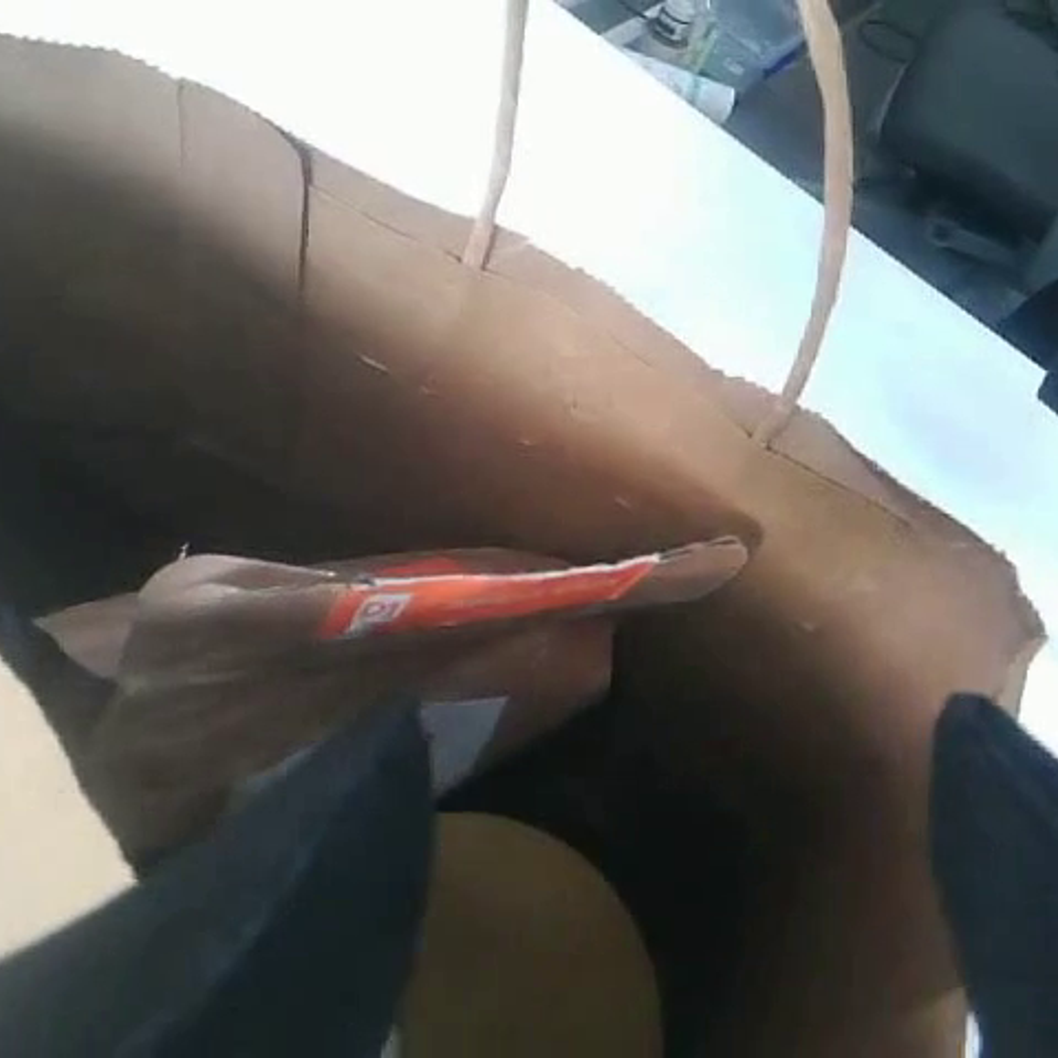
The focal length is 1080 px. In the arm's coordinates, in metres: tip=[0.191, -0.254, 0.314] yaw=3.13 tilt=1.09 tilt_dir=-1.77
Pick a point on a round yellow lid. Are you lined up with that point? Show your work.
Round yellow lid: at (519, 948)
Going straight down, the gripper lands at: (458, 1043)
Gap right in the picture ≈ 0.010 m
Gap up in the picture ≈ 0.018 m
Picture right, in the arm's axes = (cos(yaw), sin(yaw)) = (cos(3.13), sin(3.13)) = (-1.000, 0.012)
Picture up, in the arm's axes = (-sin(yaw), cos(yaw)) = (-0.012, -1.000)
Move = gap right × picture right + gap up × picture up = 0.010 × (-1.000, 0.012) + 0.018 × (-0.012, -1.000) = (-0.010, -0.018) m
New position = tip + move = (0.191, -0.254) + (-0.010, -0.018) = (0.181, -0.272) m
Distance to move = √((-0.010)² + (-0.018)²) = 0.021 m
Lined up (within 0.02 m)? 0.021 ≥ 0.02, so no
